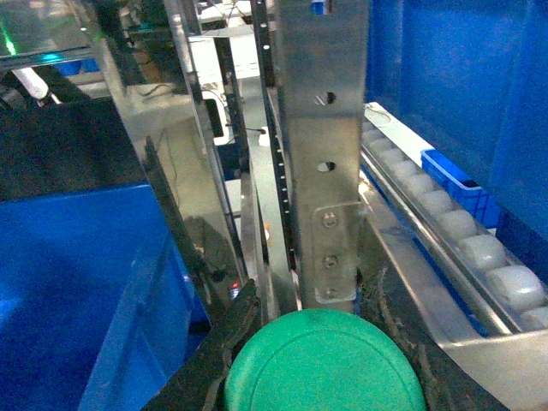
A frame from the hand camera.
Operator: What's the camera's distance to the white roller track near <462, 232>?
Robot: 31.3 centimeters
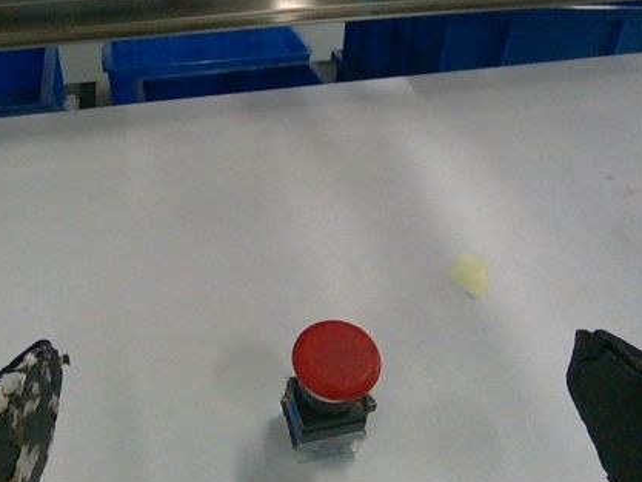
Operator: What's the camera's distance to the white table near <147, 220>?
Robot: 41.8 centimeters
